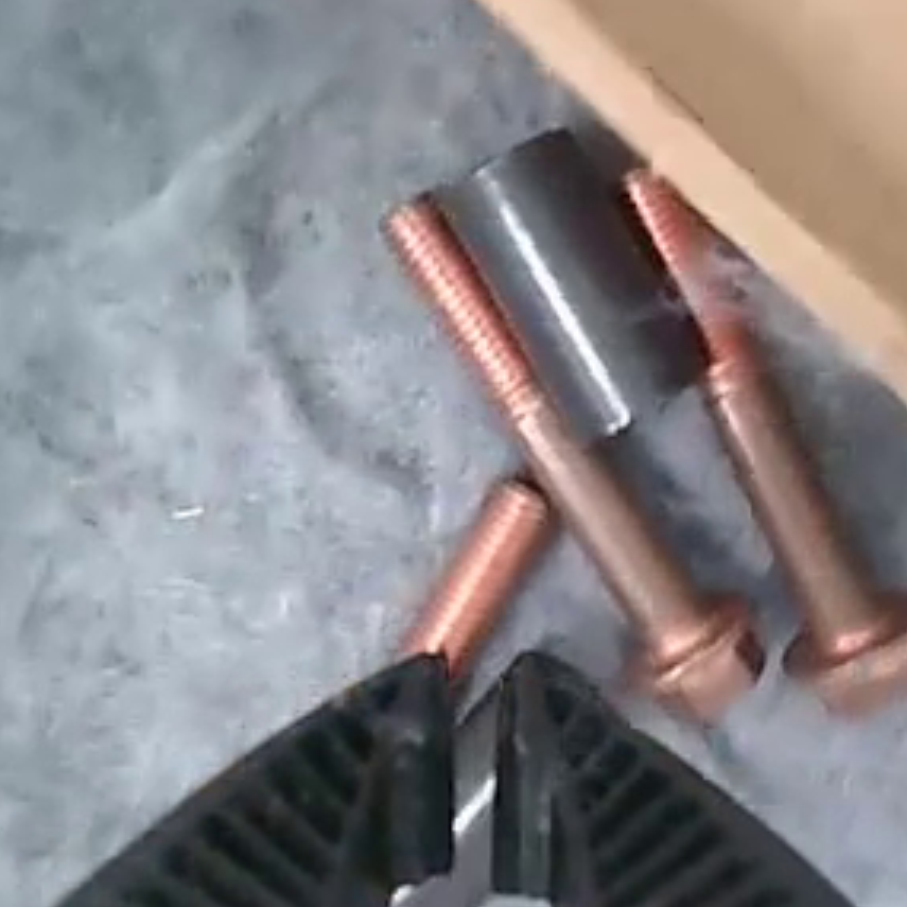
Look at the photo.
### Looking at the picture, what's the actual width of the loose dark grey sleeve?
roughly 0.8in

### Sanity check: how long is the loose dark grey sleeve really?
Somewhere around 1.4in.

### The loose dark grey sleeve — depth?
The camera is 6.8in from the loose dark grey sleeve.

